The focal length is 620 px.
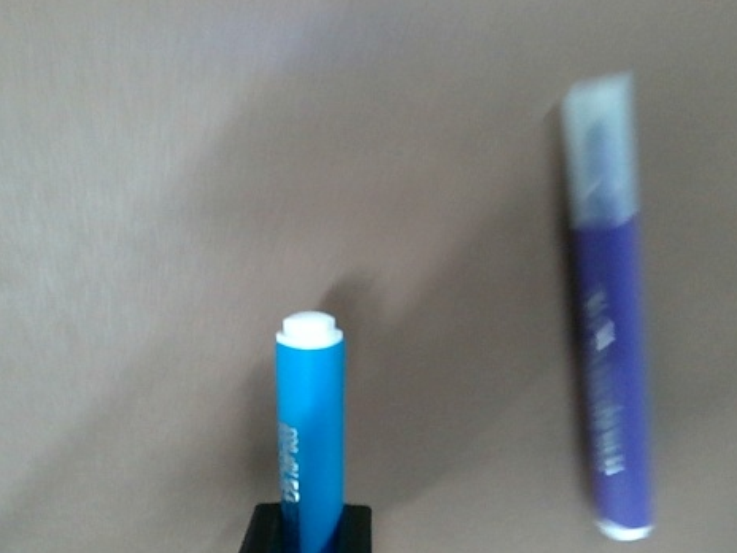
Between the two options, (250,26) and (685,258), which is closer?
(250,26)

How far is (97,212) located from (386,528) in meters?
0.124

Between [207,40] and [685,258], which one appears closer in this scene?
[207,40]

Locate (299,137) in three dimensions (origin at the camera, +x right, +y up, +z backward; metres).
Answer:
(-0.018, 0.037, -0.166)

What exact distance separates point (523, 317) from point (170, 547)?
126 millimetres

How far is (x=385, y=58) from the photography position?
0.542 ft

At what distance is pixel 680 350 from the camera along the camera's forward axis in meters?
0.187

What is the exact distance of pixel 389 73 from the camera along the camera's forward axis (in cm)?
16.6

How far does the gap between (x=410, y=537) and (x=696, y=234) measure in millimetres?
125

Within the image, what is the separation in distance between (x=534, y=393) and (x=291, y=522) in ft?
0.273

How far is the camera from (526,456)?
0.186 meters

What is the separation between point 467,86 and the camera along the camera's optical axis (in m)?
0.169

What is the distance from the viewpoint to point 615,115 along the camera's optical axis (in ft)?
0.535

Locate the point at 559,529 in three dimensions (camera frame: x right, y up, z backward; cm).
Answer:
(6.1, -8.1, -19.1)

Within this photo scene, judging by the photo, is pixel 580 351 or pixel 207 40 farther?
pixel 580 351

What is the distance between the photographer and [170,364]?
171mm

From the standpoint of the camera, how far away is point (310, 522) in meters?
0.140

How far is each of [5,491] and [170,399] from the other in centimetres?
5.6

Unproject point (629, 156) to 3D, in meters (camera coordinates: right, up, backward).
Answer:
(0.073, 0.033, -0.176)

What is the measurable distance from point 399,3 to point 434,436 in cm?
12.0

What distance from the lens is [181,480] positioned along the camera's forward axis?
176 millimetres
